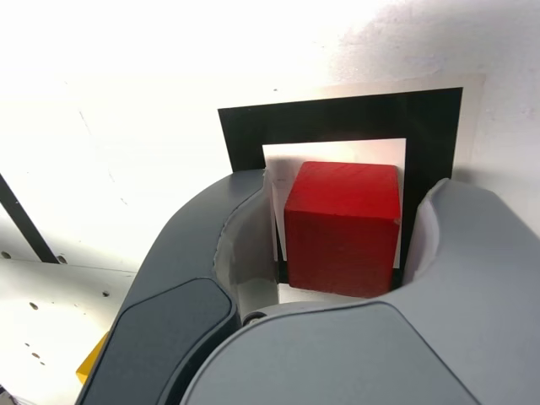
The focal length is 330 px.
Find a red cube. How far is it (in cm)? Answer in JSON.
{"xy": [342, 227], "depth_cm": 11.5}
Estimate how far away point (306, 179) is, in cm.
13.7
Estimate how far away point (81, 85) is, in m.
0.163
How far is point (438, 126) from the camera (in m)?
0.126
